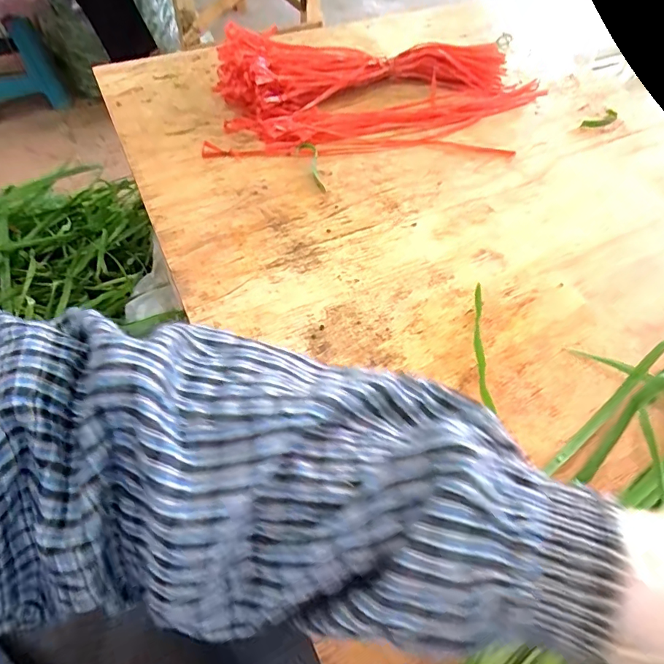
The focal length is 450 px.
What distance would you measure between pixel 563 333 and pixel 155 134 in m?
0.435

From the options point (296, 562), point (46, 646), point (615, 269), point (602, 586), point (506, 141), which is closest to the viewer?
point (602, 586)

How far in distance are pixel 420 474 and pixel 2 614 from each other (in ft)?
0.526

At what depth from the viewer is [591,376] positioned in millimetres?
326

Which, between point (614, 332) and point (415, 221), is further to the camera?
point (415, 221)

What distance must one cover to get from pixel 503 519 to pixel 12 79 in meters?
1.503

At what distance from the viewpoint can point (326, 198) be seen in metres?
0.430

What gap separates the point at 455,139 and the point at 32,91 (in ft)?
4.108

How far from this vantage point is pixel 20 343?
0.153 meters

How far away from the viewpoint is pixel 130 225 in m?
0.561

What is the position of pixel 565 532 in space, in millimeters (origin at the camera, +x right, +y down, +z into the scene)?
(67, 57, 128)

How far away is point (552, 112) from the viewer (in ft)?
1.761

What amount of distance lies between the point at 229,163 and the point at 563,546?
0.438 m

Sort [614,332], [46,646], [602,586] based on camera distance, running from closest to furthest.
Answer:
[602,586]
[46,646]
[614,332]

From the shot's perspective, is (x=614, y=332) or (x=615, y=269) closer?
(x=614, y=332)

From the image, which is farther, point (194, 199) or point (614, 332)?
point (194, 199)

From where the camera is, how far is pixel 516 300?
14.45 inches

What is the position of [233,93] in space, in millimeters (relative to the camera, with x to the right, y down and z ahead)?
(-105, -256, 481)

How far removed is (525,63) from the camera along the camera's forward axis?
1.927ft

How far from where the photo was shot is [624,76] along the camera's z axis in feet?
2.892

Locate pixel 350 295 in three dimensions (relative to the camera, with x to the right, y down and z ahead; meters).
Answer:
(0.015, -0.030, 0.365)

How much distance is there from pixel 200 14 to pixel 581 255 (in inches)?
43.71

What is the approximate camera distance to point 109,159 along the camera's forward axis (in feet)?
3.866
